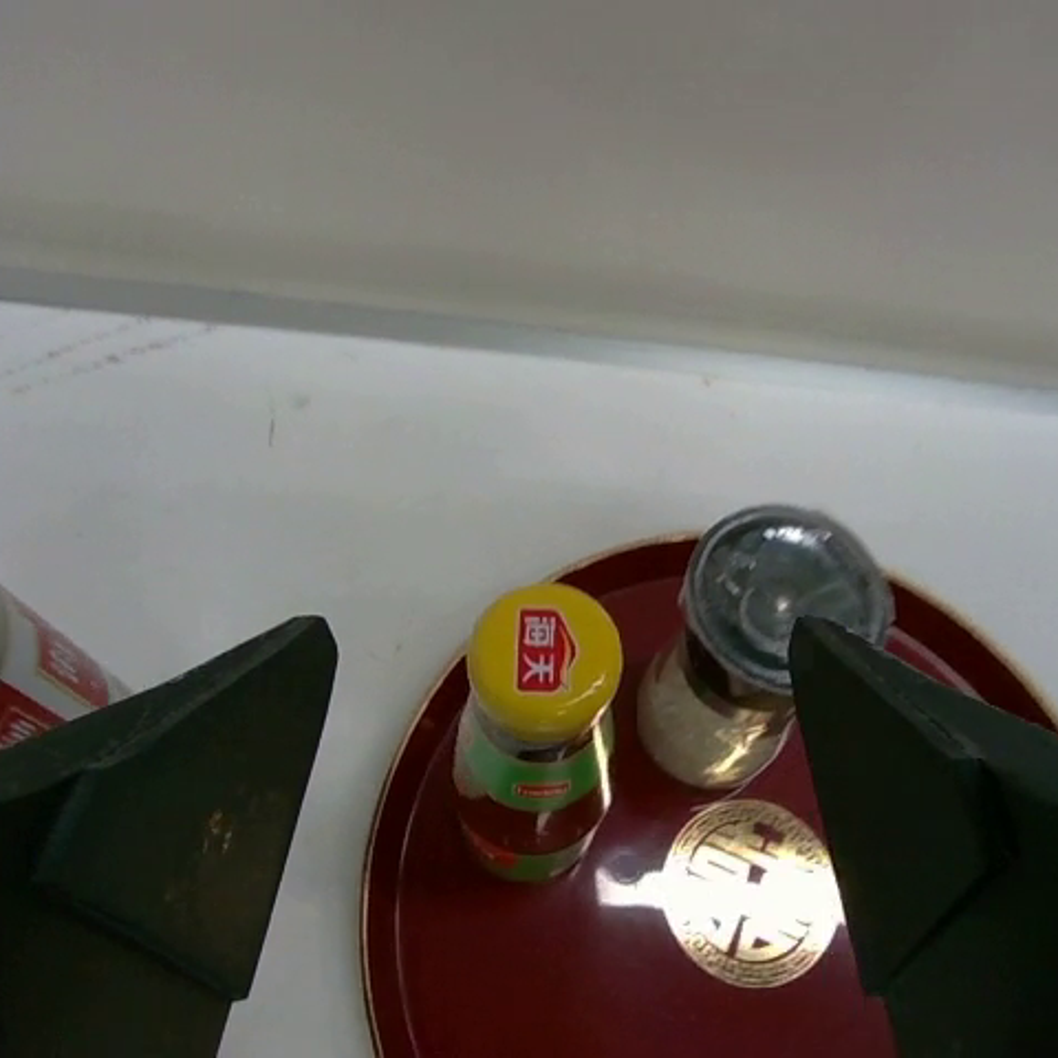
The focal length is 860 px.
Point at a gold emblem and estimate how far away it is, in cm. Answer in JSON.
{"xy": [750, 902], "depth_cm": 34.2}
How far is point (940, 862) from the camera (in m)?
0.088
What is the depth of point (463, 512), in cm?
41.7
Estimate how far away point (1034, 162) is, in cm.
36.4
